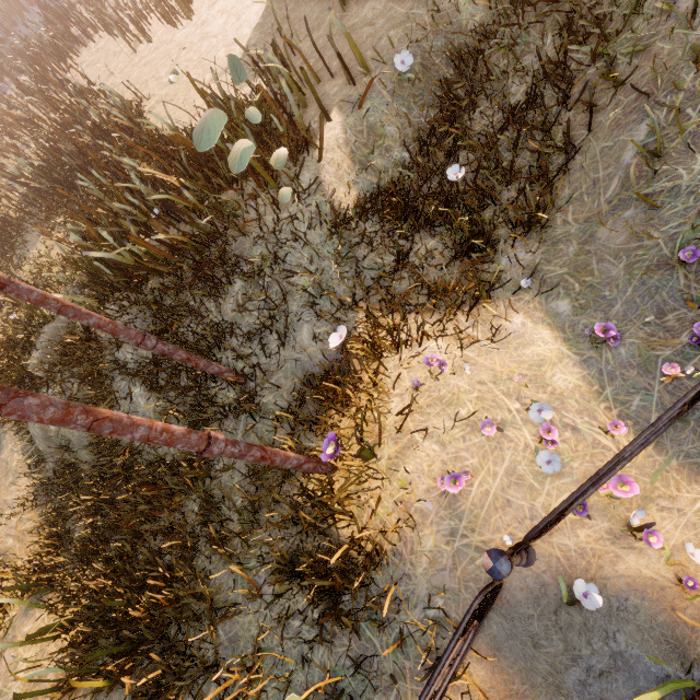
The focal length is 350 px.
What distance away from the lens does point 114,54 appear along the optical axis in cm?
1349

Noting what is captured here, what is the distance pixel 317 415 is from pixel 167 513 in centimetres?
303

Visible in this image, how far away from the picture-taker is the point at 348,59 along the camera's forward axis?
6039 millimetres

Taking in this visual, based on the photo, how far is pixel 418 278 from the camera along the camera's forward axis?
438cm

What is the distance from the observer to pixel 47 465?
805cm

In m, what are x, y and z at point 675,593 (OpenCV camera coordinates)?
(2.35, 1.76, 2.53)

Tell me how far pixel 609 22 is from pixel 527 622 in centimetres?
582

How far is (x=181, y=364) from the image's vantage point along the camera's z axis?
18.1 ft

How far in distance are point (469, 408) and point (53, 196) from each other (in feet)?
50.0

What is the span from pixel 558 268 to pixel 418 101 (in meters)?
3.52

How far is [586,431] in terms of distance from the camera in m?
3.09

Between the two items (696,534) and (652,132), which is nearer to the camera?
(696,534)

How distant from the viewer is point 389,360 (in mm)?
4285

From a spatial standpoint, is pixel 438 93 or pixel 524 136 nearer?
pixel 524 136

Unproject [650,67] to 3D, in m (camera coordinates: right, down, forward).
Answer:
(2.73, -2.57, 3.18)

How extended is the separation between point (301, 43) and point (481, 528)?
9.75 metres

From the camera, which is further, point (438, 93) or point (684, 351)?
point (438, 93)

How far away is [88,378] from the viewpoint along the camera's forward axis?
262 inches

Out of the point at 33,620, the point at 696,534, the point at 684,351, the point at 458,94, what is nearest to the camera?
the point at 696,534

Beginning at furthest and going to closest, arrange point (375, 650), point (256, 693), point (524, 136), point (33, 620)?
point (33, 620), point (524, 136), point (256, 693), point (375, 650)

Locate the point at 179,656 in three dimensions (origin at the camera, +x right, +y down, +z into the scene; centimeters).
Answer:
(-194, 350, 399)

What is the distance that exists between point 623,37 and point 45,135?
17.4m

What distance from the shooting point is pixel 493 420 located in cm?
336
